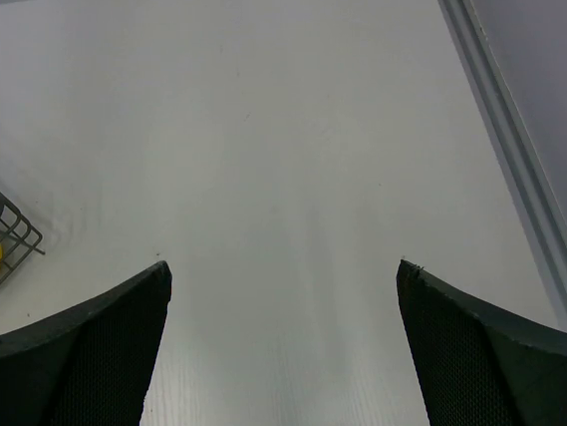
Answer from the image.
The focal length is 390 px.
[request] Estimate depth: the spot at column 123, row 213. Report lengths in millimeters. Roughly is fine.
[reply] 463
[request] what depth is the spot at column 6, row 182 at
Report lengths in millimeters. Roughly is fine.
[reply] 491
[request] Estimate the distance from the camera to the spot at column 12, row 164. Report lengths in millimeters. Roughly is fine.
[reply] 499
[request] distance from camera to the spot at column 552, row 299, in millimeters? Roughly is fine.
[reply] 399
